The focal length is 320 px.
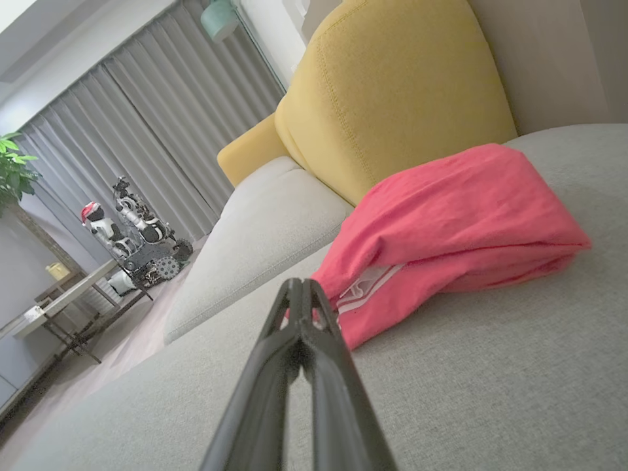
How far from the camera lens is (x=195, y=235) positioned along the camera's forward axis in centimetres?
380.2

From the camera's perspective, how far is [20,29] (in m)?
2.480

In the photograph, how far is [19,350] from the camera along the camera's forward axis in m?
1.992

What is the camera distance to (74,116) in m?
3.298

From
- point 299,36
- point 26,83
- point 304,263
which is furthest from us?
point 26,83

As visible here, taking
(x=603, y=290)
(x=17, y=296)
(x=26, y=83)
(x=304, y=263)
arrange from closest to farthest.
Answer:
(x=603, y=290) → (x=304, y=263) → (x=17, y=296) → (x=26, y=83)

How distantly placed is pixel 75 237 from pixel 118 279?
82.1cm

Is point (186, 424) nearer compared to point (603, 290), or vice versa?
point (603, 290)

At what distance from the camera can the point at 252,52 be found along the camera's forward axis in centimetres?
340.8

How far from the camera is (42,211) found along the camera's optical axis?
323.9 cm

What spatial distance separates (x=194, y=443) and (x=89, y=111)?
404.0 centimetres

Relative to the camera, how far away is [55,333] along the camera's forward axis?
2.303 m

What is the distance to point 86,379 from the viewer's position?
1.822m

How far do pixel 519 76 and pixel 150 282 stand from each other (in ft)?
10.166

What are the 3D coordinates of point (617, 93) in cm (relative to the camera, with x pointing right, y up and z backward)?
(41.8, 19.5, -46.1)

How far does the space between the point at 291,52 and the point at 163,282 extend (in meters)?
2.170

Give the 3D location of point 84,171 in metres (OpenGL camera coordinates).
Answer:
(-2.495, 0.698, -3.434)

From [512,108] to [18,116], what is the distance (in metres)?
4.283

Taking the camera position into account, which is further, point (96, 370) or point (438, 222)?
point (96, 370)

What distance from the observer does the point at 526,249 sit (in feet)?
0.729

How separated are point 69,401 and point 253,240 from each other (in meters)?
1.757

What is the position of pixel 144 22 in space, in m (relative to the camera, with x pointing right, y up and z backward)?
(-1.626, 2.042, -3.130)

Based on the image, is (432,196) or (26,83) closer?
(432,196)
